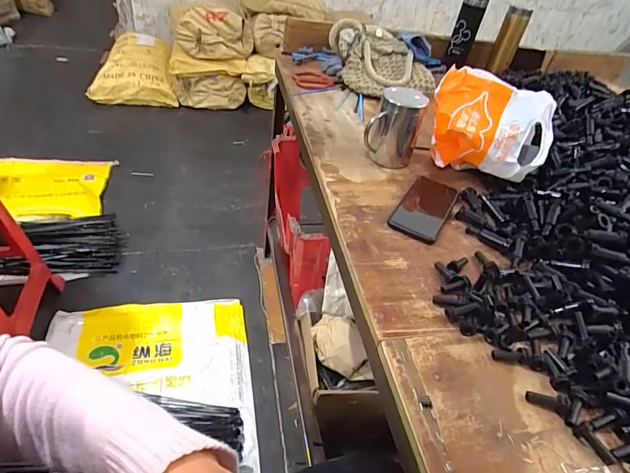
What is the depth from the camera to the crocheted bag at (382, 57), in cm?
96.1
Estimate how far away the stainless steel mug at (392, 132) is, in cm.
69.4
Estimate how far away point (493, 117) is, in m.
0.63
